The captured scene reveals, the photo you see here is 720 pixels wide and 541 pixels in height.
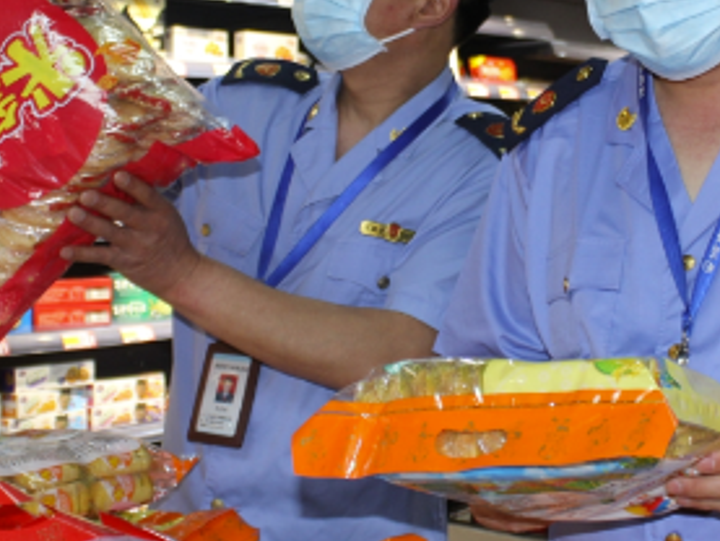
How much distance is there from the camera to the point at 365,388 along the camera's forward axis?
42.3 inches

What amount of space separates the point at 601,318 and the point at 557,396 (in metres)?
0.59

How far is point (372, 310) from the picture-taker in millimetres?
1857

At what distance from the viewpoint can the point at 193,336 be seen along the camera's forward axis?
221cm

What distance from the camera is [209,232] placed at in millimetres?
2234

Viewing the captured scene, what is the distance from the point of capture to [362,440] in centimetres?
102

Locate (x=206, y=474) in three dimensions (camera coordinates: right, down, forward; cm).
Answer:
(-23, 31, 205)

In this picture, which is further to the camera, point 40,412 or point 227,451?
point 40,412

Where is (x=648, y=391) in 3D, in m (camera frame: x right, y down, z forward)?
(0.22, 0.09, 0.98)

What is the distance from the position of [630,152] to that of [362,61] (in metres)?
0.63

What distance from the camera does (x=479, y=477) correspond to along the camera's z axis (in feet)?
3.38

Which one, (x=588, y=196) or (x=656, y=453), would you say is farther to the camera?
(x=588, y=196)

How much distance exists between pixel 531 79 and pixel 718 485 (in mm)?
5731

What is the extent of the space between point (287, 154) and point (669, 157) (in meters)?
0.77

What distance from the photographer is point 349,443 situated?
1.02 metres

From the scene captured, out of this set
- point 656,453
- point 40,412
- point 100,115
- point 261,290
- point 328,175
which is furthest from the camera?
point 40,412

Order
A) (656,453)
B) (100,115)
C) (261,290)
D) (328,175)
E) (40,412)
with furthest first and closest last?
(40,412), (328,175), (261,290), (100,115), (656,453)

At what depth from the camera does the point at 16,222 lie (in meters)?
1.54

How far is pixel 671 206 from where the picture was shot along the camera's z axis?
1591mm

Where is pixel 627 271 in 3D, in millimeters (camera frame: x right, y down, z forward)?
(324, 2, 1568)

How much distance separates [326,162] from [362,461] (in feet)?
3.87

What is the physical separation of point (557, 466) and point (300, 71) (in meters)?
1.48

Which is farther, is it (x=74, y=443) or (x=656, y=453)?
(x=74, y=443)
